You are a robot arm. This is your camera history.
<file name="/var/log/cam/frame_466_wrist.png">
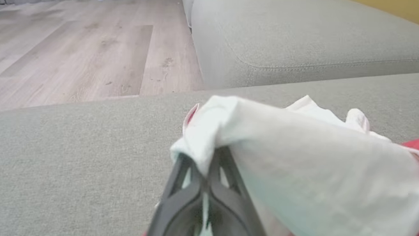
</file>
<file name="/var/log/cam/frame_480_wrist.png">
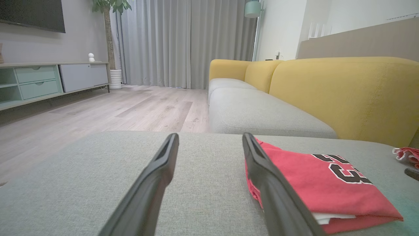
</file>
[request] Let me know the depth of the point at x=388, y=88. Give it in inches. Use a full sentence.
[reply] The camera is separated from the point at x=388, y=88 by 23.3 inches.
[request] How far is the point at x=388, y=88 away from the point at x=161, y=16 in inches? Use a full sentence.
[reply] The straight-line distance between the point at x=388, y=88 and the point at x=161, y=16 is 151.4 inches.
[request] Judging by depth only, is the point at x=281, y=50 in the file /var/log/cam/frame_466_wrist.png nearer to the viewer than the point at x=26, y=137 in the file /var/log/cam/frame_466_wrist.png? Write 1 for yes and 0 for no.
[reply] 0
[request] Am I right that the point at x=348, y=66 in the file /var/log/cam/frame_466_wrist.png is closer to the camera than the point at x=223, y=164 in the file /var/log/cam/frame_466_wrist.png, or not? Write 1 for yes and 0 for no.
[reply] 0
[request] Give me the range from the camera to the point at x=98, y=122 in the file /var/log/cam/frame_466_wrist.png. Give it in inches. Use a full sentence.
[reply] The camera depth at the point at x=98, y=122 in the file /var/log/cam/frame_466_wrist.png is 14.1 inches.
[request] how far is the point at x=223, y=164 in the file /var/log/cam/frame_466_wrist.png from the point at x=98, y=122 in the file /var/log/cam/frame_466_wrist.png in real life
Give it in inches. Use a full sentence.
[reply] The actual distance between the point at x=98, y=122 in the file /var/log/cam/frame_466_wrist.png and the point at x=223, y=164 in the file /var/log/cam/frame_466_wrist.png is close to 11.7 inches.
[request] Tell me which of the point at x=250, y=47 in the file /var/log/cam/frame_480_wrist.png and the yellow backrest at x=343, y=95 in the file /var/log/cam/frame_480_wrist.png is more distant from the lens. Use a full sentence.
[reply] As for the point at x=250, y=47 in the file /var/log/cam/frame_480_wrist.png and the yellow backrest at x=343, y=95 in the file /var/log/cam/frame_480_wrist.png, the farther away is the point at x=250, y=47 in the file /var/log/cam/frame_480_wrist.png.
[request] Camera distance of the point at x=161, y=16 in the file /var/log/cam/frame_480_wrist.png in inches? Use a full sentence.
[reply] Relative to the camera, the point at x=161, y=16 in the file /var/log/cam/frame_480_wrist.png sits at a depth of 129.8 inches.
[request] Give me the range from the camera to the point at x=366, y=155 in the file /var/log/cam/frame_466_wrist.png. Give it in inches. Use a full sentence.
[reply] The camera is separated from the point at x=366, y=155 in the file /var/log/cam/frame_466_wrist.png by 4.6 inches.
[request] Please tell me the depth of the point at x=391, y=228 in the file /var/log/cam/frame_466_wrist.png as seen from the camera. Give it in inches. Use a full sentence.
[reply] The point at x=391, y=228 in the file /var/log/cam/frame_466_wrist.png lies at roughly 4.8 inches from the camera.
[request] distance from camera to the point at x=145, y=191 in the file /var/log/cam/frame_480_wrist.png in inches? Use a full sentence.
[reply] Looking through the camera, the point at x=145, y=191 in the file /var/log/cam/frame_480_wrist.png is about 2.5 inches away.
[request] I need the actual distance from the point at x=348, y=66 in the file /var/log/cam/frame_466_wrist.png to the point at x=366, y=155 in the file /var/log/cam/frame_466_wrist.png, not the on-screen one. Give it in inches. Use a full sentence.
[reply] From the point at x=348, y=66 in the file /var/log/cam/frame_466_wrist.png to the point at x=366, y=155 in the file /var/log/cam/frame_466_wrist.png it is 22.3 inches.
